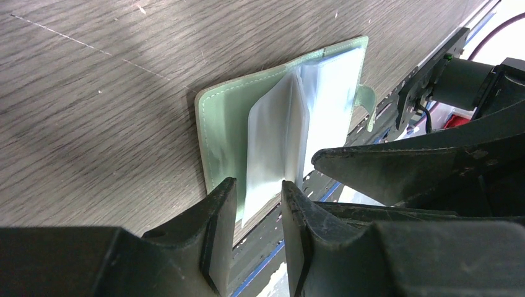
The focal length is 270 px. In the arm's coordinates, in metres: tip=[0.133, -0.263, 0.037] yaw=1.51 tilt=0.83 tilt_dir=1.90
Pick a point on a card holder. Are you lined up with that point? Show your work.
Card holder: pixel (226, 101)
Where the gripper would land if it went straight down: (231, 165)
Gap right in the image ≈ -0.002 m
Gap up in the image ≈ 0.042 m
Image right, in the arm's axes = (cos(yaw), sin(yaw)) = (cos(1.51), sin(1.51)) = (0.061, 0.998)
Image up, in the arm's axes = (-sin(yaw), cos(yaw)) = (-0.998, 0.061)
Move = gap right × image right + gap up × image up = -0.002 × (0.061, 0.998) + 0.042 × (-0.998, 0.061) = (-0.042, 0.001) m
New position = tip + move = (0.133, -0.263) + (-0.042, 0.001) = (0.091, -0.262) m
Distance to move = √((-0.042)² + 0.001²) = 0.042 m
Lined up (within 0.02 m)? 0.042 ≥ 0.02, so no
